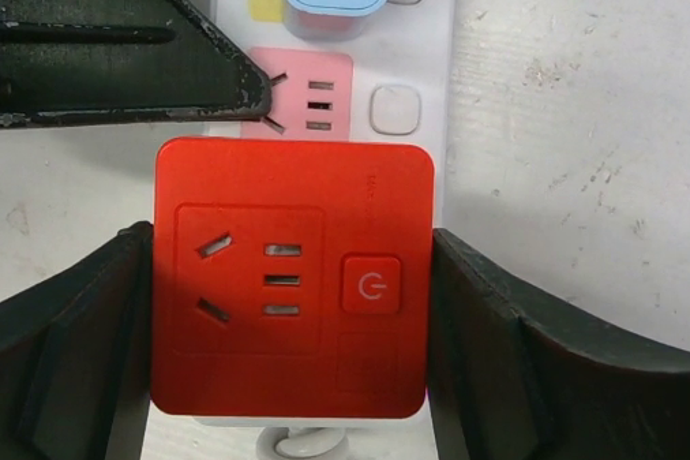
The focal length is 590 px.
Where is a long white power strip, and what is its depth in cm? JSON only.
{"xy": [392, 101], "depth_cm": 18.4}
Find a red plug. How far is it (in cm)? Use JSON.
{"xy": [295, 219], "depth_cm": 12.3}
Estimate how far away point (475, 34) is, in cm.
21.5
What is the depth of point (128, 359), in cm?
11.2
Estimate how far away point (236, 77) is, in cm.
17.3
